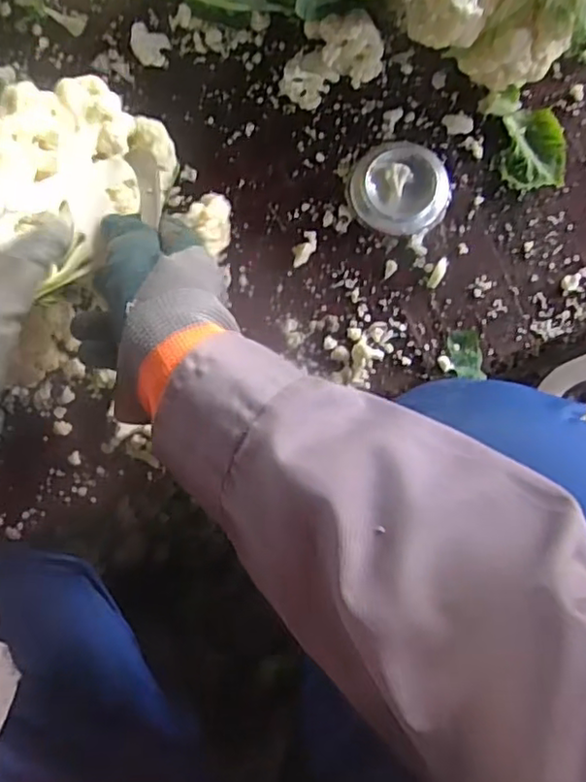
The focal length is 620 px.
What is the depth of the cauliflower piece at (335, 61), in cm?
42.1
